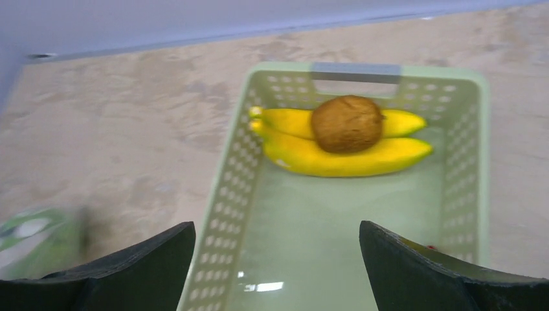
Which object lies further away from the lens, point 110,131 or point 173,191?

point 110,131

Measure how far point 53,129 and point 205,37 are from each other. (Unit: inches) Digits only.

11.2

What's the depth of point 205,37 in this frame in inches? Digits only.

16.9

Please report the distance between the lens and point 53,129. (Unit: inches) Digits only.

17.5

closer one? point 485,39 / point 35,109

point 485,39

Point 509,177 is how far from the camera in inches? Digits only.

10.5

